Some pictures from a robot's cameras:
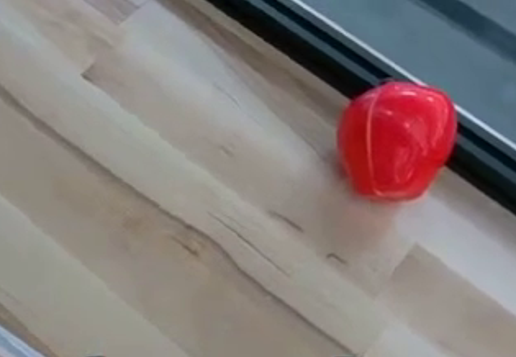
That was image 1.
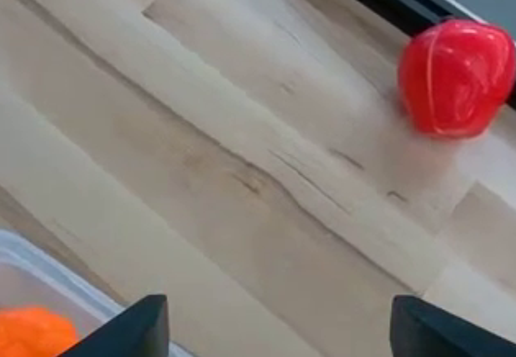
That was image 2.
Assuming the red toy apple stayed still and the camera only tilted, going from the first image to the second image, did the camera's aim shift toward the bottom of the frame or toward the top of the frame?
Toward the bottom of the frame
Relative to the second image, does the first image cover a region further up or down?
Up
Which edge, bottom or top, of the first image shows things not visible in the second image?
Top
